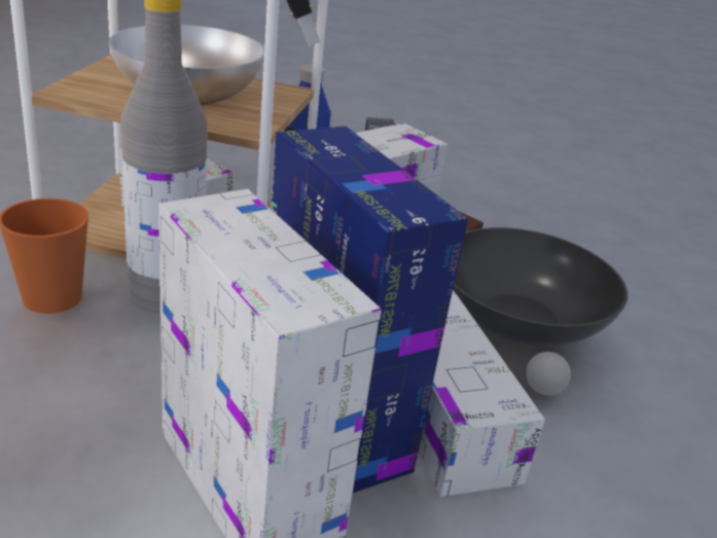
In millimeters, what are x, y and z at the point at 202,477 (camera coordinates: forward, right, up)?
(556, -113, -150)

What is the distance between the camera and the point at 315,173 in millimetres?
542

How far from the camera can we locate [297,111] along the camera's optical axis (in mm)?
836

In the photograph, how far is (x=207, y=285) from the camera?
0.470m

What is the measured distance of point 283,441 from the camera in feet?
1.458

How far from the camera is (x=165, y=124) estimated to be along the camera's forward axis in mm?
665

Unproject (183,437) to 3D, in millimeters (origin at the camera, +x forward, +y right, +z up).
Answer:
(573, -130, -125)

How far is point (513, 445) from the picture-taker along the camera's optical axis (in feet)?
1.931

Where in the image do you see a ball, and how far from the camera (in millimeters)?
(548,373), 696 millimeters

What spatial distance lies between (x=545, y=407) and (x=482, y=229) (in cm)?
24.0

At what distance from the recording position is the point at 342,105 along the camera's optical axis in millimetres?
1352

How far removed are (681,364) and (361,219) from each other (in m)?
0.457

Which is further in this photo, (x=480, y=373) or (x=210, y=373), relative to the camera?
(x=480, y=373)

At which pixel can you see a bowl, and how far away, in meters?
(198,55), 0.873 meters

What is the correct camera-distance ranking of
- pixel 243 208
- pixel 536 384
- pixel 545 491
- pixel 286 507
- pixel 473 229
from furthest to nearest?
pixel 473 229, pixel 536 384, pixel 545 491, pixel 243 208, pixel 286 507

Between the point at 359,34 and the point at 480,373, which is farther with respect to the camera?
the point at 359,34

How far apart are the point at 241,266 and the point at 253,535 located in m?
0.174

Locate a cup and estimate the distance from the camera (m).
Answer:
(46,257), 0.698 m

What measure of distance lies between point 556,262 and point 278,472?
0.516 m

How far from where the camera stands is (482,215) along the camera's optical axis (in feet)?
3.401
